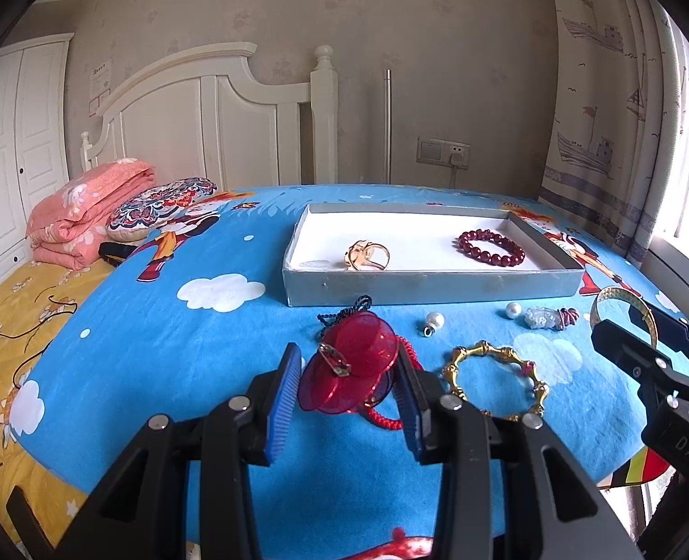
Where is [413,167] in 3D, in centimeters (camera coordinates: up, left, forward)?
(36.9, -22.5, 84.6)

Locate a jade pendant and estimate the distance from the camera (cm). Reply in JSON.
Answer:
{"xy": [542, 319], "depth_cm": 18.3}

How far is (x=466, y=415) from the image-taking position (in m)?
0.066

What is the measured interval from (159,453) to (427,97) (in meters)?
0.964

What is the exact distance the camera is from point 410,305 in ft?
0.717

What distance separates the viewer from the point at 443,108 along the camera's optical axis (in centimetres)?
72.7

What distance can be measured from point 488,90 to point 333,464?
3.276ft

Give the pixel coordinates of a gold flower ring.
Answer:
(367,256)

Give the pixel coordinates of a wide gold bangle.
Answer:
[623, 310]

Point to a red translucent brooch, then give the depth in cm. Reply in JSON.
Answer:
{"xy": [351, 369], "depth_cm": 10.1}

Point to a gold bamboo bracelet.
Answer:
(496,383)

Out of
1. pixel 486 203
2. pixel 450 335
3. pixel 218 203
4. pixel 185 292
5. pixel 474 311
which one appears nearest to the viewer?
pixel 450 335

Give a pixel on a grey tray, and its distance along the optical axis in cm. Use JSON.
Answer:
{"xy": [433, 290], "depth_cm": 20.9}

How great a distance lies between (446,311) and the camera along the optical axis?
0.210m

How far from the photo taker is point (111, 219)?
566mm

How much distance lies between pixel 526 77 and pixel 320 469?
108.5 cm

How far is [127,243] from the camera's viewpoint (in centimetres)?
57.6

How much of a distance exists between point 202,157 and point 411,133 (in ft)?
2.523

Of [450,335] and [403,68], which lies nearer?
[450,335]

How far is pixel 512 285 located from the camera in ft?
0.684

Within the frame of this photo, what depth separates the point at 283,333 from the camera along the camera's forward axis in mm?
192

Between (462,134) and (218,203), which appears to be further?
(462,134)

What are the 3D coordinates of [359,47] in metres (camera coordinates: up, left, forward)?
(0.745, -0.047, 0.667)
